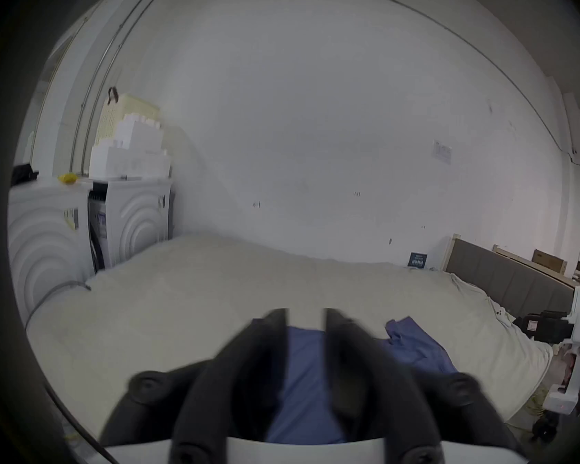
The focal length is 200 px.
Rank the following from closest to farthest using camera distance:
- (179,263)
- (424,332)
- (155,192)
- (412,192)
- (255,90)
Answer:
(424,332), (179,263), (155,192), (255,90), (412,192)

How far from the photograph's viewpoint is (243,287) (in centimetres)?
72.8

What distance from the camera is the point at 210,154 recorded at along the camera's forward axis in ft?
3.959

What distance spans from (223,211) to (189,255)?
0.477 meters

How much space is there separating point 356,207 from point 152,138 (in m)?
1.376

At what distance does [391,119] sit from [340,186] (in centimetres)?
65.0

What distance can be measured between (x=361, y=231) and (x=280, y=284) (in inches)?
30.19

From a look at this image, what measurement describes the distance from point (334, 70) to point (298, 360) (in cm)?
162.2

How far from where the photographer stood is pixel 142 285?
553mm

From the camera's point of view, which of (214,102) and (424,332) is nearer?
(424,332)

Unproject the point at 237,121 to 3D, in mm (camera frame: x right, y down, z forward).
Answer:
(-368, -738, 1153)

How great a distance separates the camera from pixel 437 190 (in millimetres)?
1223

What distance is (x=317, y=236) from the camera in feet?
4.304

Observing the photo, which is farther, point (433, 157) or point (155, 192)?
point (433, 157)

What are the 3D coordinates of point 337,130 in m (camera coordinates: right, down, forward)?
(0.309, -0.677, 1.156)

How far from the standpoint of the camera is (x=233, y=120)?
115.1cm

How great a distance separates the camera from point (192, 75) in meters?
1.062

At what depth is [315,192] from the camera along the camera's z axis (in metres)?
1.251

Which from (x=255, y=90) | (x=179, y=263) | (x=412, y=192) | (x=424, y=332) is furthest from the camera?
(x=412, y=192)

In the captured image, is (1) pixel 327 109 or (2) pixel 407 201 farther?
(2) pixel 407 201

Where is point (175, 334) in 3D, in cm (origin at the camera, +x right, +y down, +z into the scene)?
(-30.5, 27.1, 41.6)

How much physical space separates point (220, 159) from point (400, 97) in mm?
1399

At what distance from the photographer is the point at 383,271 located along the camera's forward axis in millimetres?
1142
